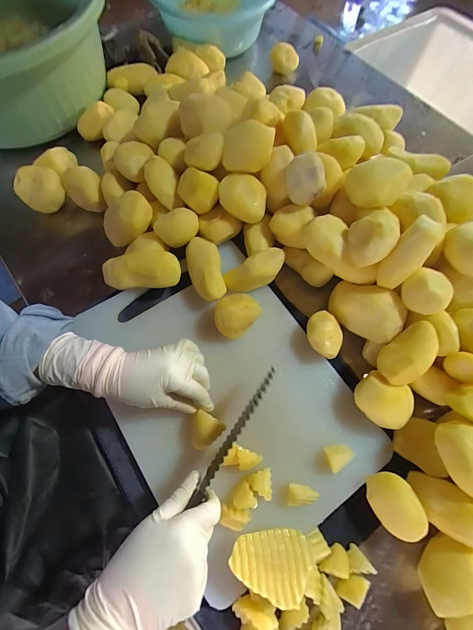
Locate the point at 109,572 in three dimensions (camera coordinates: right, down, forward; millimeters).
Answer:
(-104, 210, 231)

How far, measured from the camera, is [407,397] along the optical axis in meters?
0.339

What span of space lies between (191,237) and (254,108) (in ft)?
0.646

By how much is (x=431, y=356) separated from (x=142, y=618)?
14.22 inches

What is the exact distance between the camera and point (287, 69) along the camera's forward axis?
63.6cm

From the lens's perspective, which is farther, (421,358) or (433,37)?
(433,37)

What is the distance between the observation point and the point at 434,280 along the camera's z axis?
336mm

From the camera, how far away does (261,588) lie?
0.897ft

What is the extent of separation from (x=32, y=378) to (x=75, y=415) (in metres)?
0.097

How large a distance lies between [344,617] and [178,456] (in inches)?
9.78

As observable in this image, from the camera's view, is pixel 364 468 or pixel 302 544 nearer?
pixel 302 544

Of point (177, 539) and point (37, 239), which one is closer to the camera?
point (177, 539)

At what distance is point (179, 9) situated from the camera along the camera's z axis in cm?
50.3

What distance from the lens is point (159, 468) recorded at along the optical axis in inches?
13.46

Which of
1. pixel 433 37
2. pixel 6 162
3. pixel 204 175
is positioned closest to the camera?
pixel 204 175

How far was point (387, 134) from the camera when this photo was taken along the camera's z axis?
0.510 m

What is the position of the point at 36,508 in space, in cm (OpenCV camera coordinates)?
(-24.2, 23.5, 34.3)

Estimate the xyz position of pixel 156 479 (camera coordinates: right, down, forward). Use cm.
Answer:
(-9.6, 19.7, 33.8)

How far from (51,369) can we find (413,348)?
1.328 ft

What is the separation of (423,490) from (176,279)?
39.3 centimetres

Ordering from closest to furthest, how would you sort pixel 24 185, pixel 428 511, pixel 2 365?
pixel 2 365 → pixel 428 511 → pixel 24 185

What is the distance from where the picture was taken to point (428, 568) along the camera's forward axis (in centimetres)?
30.3

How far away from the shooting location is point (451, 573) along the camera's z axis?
289mm
